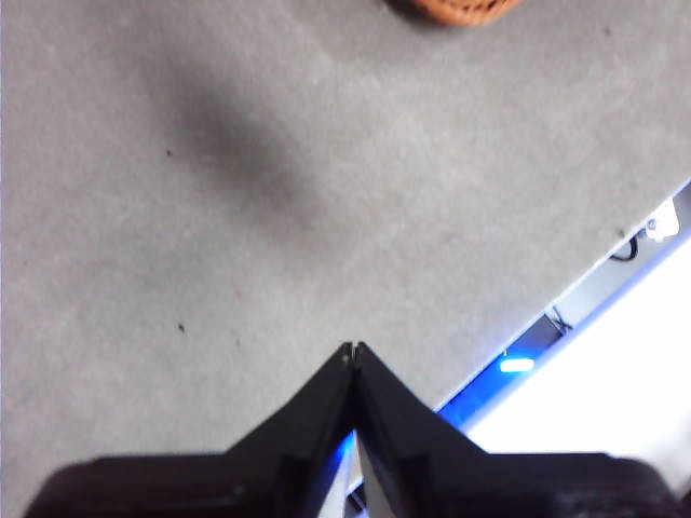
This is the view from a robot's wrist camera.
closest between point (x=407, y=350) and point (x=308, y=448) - Point (x=308, y=448).
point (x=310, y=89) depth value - 0.360 m.
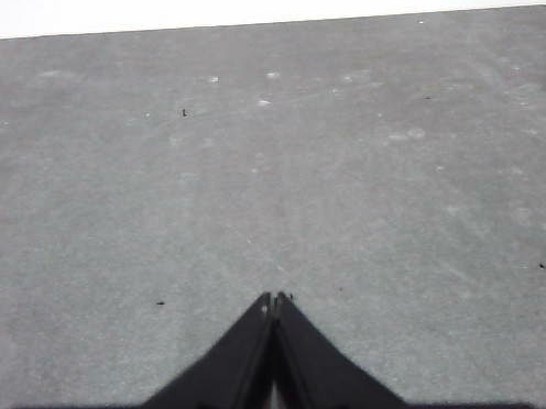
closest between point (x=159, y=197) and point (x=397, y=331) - Point (x=397, y=331).
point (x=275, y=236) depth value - 0.315 m.
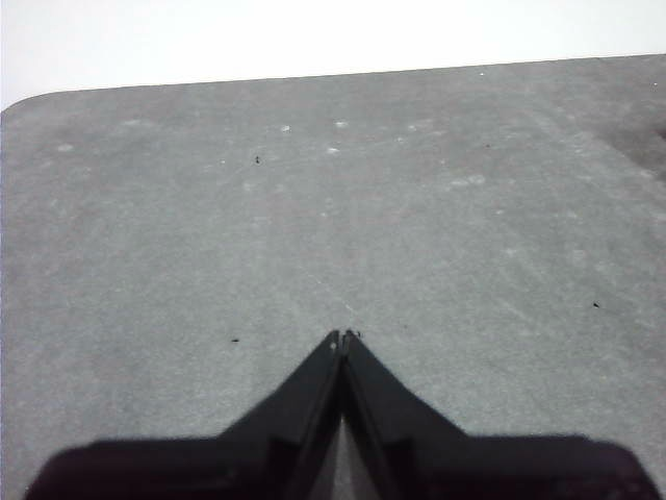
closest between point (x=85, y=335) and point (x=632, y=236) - Point (x=85, y=335).
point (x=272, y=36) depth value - 0.621 m.
